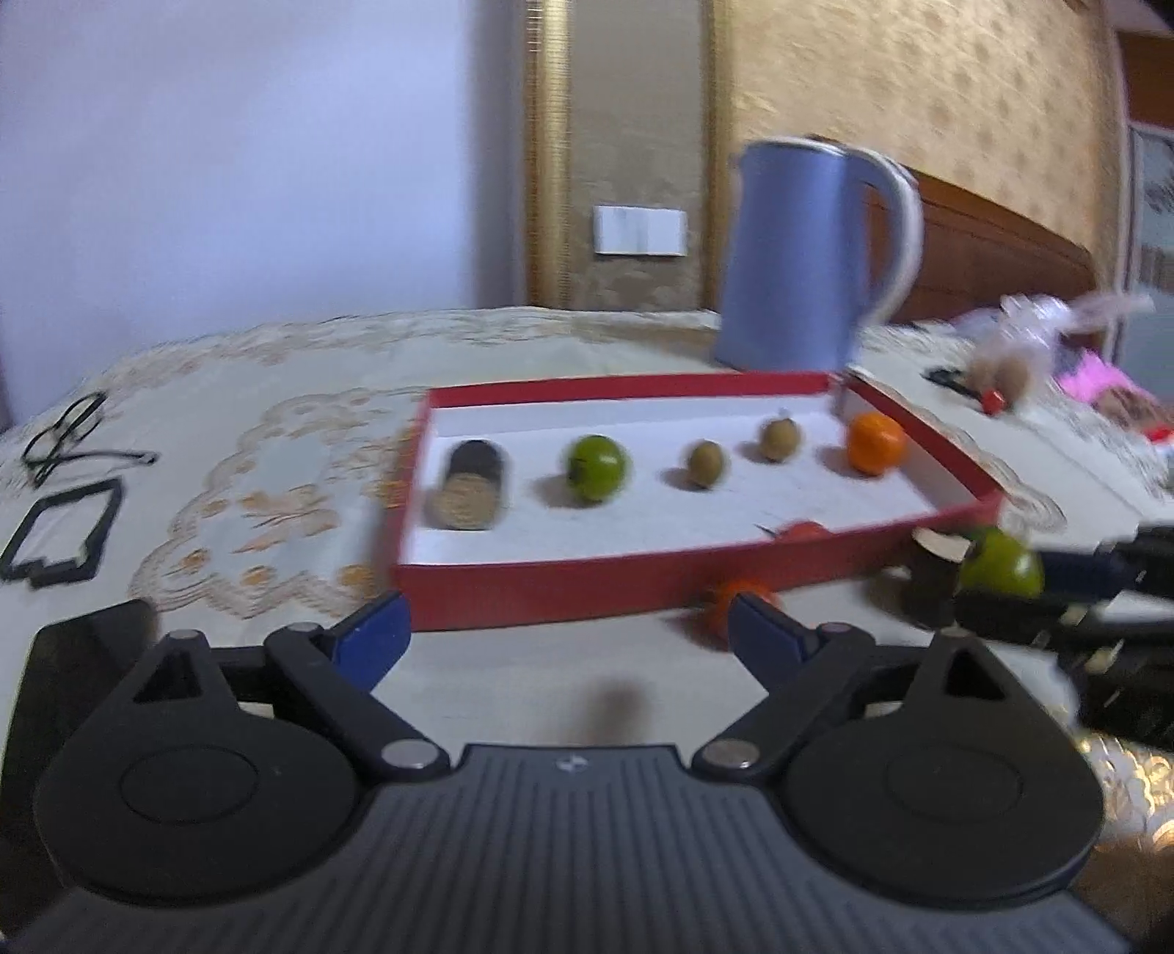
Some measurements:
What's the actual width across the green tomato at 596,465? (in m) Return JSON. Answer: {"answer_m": 0.033}
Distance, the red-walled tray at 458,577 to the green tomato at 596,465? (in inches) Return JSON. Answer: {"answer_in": 4.2}
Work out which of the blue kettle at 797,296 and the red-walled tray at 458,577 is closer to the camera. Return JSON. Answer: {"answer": "red-walled tray"}
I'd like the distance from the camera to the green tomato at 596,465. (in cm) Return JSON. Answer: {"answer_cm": 27.7}
